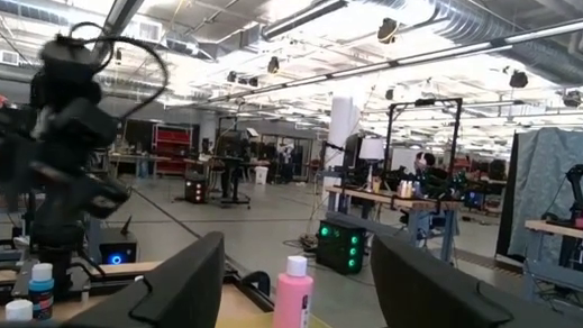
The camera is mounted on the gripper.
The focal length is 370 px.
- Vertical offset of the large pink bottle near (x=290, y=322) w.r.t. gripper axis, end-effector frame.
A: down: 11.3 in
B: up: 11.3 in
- A
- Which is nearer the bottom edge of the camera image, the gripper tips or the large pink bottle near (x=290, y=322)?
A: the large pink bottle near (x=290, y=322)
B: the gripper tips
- A
